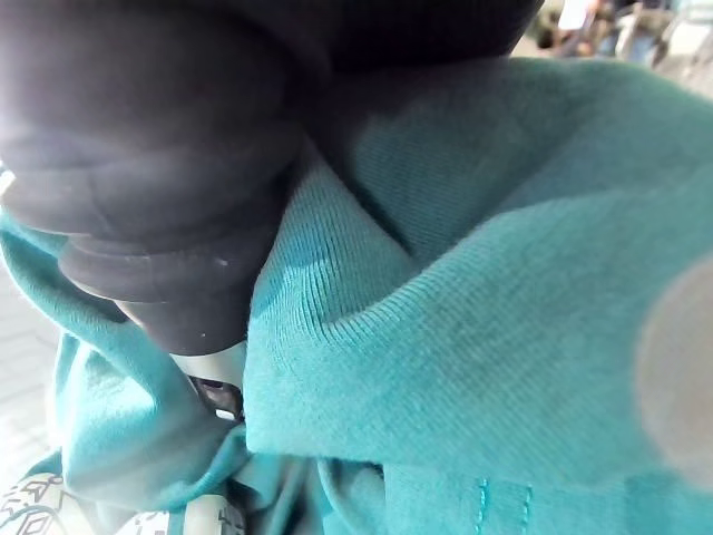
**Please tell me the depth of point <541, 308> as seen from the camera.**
0.047 m

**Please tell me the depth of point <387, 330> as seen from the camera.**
0.049 m

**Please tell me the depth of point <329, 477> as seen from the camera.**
0.085 m

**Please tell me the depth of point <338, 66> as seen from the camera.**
0.061 m

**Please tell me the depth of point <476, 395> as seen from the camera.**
0.048 m

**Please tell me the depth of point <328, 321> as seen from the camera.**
0.051 m

